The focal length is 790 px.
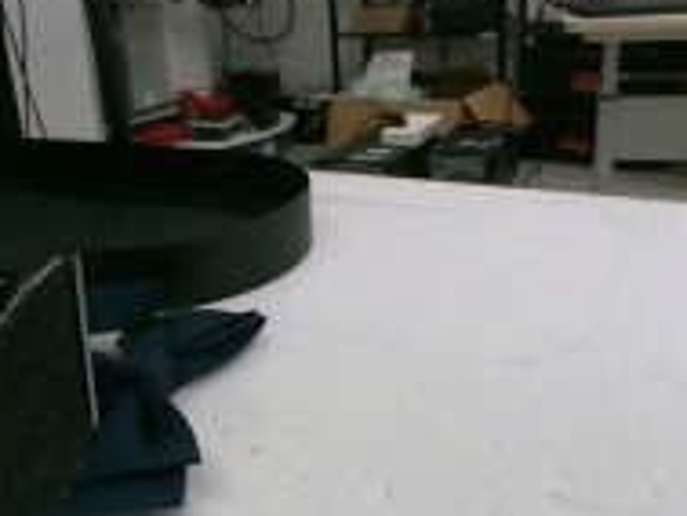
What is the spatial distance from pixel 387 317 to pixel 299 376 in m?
0.054

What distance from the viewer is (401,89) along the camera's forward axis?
280.5cm

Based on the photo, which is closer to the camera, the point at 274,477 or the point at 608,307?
the point at 274,477

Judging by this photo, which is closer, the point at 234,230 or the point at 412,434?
the point at 412,434

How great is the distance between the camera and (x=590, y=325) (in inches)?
11.70

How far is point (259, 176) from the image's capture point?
0.441 metres

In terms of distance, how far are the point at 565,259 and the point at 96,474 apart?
9.21 inches

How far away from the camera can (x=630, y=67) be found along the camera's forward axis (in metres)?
2.590

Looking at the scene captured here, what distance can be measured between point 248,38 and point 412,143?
6.799 feet

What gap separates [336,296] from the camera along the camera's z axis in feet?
1.093

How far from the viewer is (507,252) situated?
37.2cm

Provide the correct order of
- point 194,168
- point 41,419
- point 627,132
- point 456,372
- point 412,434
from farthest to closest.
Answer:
point 627,132
point 194,168
point 456,372
point 412,434
point 41,419

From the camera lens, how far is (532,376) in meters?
0.265

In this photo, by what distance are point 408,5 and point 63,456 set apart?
11.167ft

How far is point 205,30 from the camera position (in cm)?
352.1

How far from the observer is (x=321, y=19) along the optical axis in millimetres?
3508

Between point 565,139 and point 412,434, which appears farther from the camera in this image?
point 565,139

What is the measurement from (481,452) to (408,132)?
164.4 cm

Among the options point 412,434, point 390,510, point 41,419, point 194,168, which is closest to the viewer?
point 41,419

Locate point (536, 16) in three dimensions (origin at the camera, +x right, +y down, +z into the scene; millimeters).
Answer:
(766, -964, 3174)

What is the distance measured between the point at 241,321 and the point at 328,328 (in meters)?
0.035

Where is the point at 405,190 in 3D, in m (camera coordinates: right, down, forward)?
(0.036, -0.040, 0.472)

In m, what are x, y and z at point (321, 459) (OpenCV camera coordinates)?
(-0.006, 0.058, 0.226)
